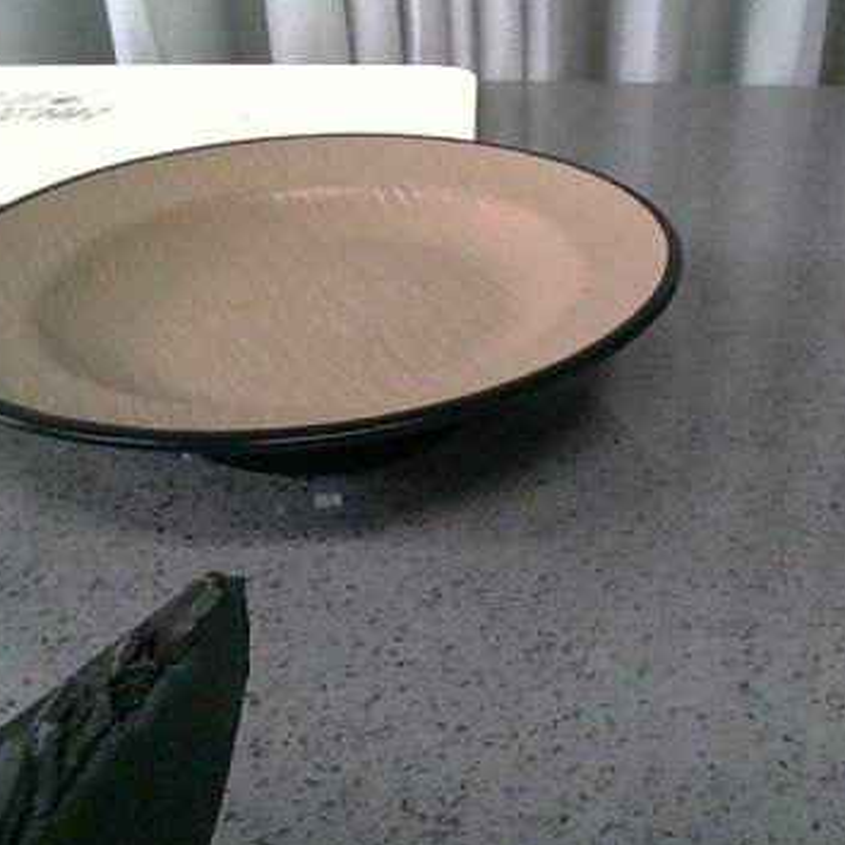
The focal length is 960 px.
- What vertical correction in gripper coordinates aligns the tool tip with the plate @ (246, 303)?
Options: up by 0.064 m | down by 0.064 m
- down by 0.064 m
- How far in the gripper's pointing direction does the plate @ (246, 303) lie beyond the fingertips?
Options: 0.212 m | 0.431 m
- 0.212 m
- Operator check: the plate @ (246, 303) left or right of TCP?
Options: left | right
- left
